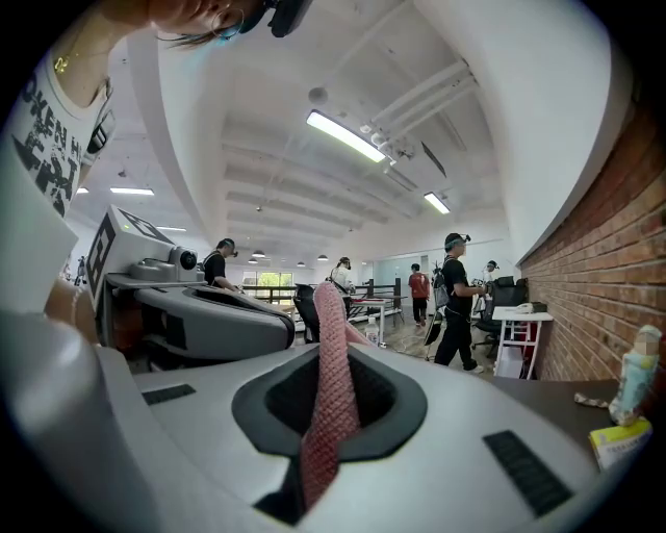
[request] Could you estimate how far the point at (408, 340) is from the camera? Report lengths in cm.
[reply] About 286.3 cm.
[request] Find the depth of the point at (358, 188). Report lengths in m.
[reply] It's roughly 3.571 m from the lens.
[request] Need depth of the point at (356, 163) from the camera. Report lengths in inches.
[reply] Maybe 112.4 in.
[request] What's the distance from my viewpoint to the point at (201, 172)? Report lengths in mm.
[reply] The point at (201, 172) sits about 1718 mm away.
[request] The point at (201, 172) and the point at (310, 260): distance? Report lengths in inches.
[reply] Looks like 166.9 in.
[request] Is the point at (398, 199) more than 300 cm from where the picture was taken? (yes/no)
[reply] Yes.
